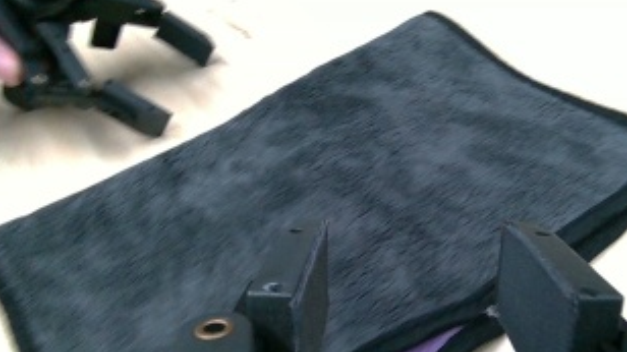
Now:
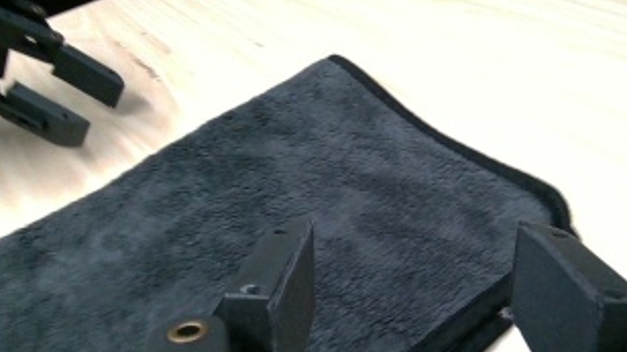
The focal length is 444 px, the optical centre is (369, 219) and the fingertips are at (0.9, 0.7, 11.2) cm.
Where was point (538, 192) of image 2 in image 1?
out of view
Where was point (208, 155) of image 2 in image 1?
[320, 96]
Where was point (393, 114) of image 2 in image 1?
[489, 63]
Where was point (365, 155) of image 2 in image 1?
[466, 98]
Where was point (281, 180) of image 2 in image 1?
[390, 117]
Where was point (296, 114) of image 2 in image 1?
[397, 63]
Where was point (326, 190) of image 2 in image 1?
[433, 126]
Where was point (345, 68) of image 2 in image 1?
[441, 22]
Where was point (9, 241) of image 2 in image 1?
[154, 162]
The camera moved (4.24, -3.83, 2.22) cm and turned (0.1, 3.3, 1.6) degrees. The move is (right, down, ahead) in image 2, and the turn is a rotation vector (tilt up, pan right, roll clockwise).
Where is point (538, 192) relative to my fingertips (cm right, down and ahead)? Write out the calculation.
Match in image 1: out of view, so can't triangulate
Depth by eye ≈ 21.4 cm
Right of the camera = (x − centre x) × depth / focal length = (538 − 369) × 21.4 / 444 = 8.1 cm
Down from the camera = (y − centre y) × depth / focal length = (192 − 219) × 21.4 / 444 = -1.3 cm
From the fingertips = (right, down, depth) − fingertips = (8.1, -1.3, 21.4) − (0.9, 0.7, 11.2) = (7.2, -2.0, 10.2) cm
Is that point where the fingertips would close? no
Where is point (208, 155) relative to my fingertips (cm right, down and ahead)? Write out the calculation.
Match in image 1: (320, 96)
Lens distortion: small
Corrected for the turn = (320, 96) rotated by (-0.1, -3.3, -1.6) degrees = (291, 98)
Shift in x = 291 − 208 = 83 px
Pixels from centre = 291 − 369 = -78 px
Depth = (focal length × move right − pixels from centre × move ahead) / shift = (444 × 4.24 − (-78) × 2.22) / 83 = (1882.56 − (-173.16)) / 83 = 2055.72 / 83 = 24.8 cm
Right of the camera = (x − centre x) × depth / focal length = (208 − 369) × 24.8 / 444 = -9.0 cm
Down from the camera = (y − centre y) × depth / focal length = (155 − 219) × 24.8 / 444 = -3.6 cm
From the fingertips = (right, down, depth) − fingertips = (-9.0, -3.6, 24.8) − (0.9, 0.7, 11.2) = (-9.9, -4.3, 13.6) cm
Is that point where the fingertips would close? no
